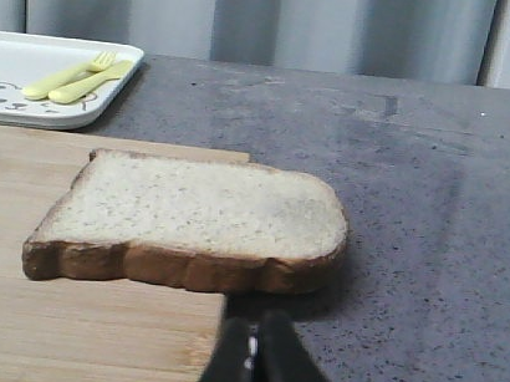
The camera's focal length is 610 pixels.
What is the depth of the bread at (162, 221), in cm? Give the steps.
Real span ≈ 13.6 cm
Endpoints: (47, 213), (347, 236)
Apparent span = √((347 - 47)² + (236 - 213)²) = 301 px
Distance from the camera = focal length × real span / apparent span = 610 × 13.6 / 301 = 27.6 cm
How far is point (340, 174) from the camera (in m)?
0.436
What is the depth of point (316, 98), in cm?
61.5
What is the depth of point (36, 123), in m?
0.448
